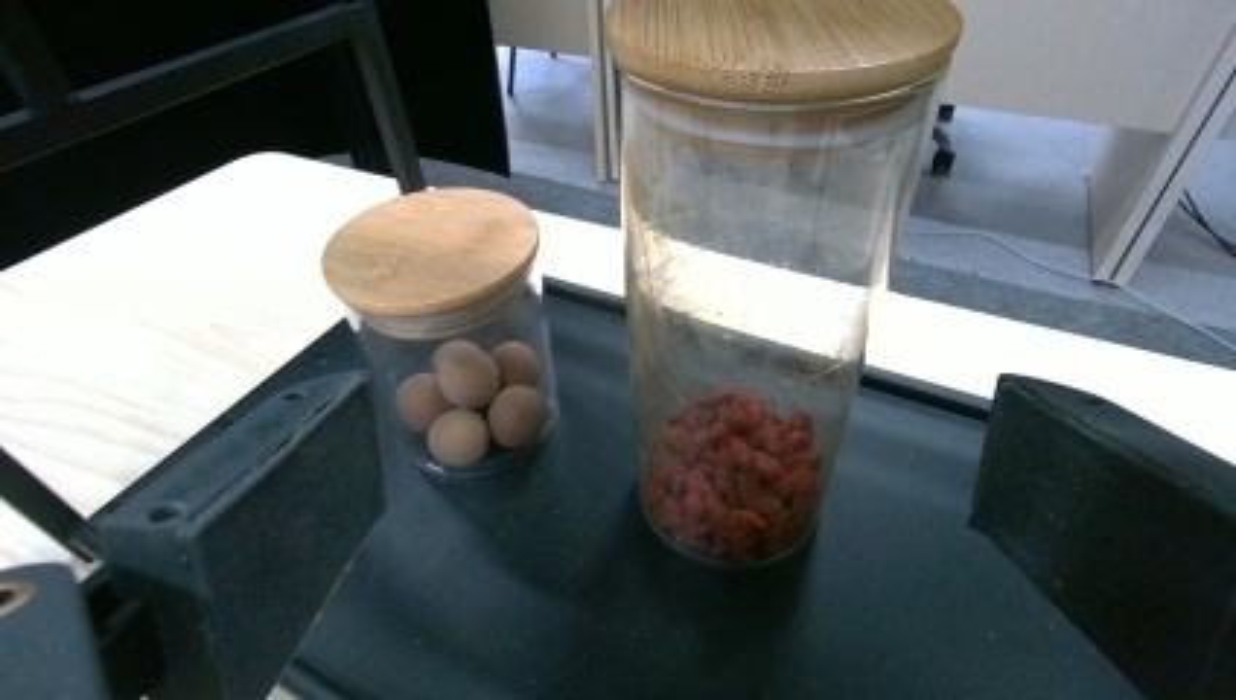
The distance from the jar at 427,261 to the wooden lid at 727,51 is one hundred sixteen millimetres.
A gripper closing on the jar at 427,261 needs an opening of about sixty millimetres.
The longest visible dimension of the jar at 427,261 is one hundred two millimetres.
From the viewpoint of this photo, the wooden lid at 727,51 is one hundred eight millimetres away.
